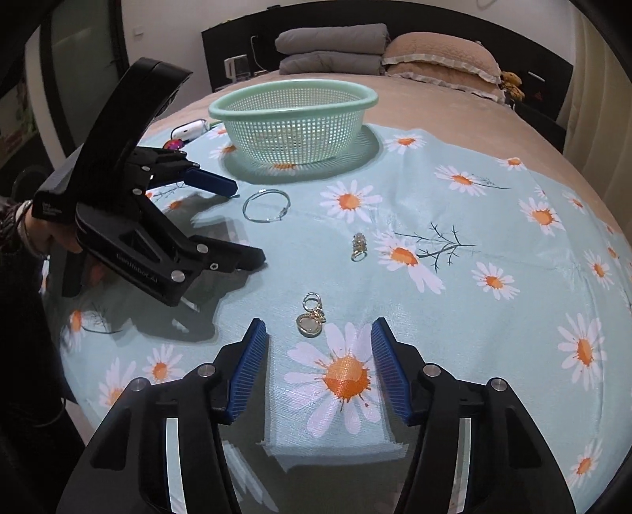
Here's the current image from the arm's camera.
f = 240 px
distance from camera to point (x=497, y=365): 10 centimetres
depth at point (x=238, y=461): 9 centimetres
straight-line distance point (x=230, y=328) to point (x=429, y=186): 22 centimetres
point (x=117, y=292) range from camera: 16 centimetres
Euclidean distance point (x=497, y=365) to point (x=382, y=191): 18 centimetres
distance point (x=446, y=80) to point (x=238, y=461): 152 centimetres
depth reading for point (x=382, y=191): 22 centimetres
